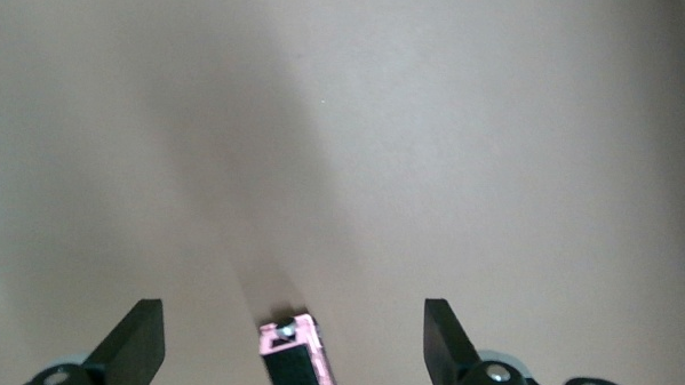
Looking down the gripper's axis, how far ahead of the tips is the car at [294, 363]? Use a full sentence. The approach-axis offset between the TCP and the car at [294, 363] is 0.202 m.
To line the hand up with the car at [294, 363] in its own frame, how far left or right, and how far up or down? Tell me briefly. You'd move 0.014 m to the left and 0.148 m down.
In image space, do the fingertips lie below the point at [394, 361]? No.
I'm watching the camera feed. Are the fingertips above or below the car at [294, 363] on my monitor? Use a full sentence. In the picture, the fingertips are above the car at [294, 363].
